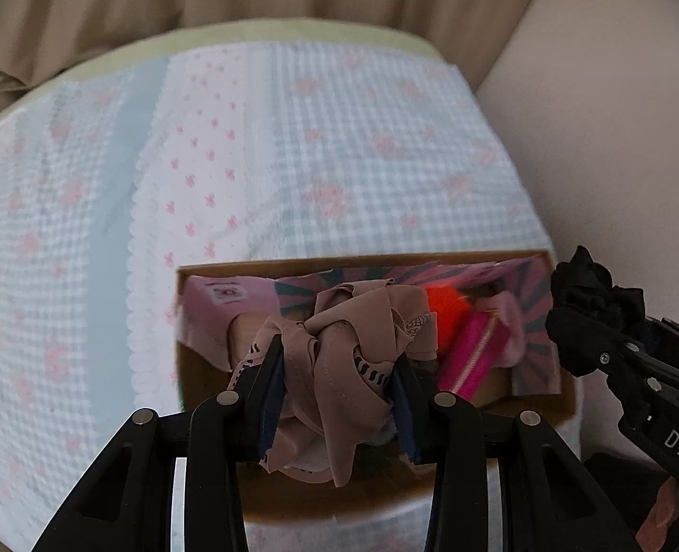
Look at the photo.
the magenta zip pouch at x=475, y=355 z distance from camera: 20.8 centimetres
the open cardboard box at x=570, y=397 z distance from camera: 18.7 centimetres
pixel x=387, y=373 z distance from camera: 10.0 centimetres
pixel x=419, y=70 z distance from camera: 44.4 centimetres
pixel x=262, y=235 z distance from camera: 29.9 centimetres
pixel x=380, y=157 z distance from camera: 35.8 centimetres
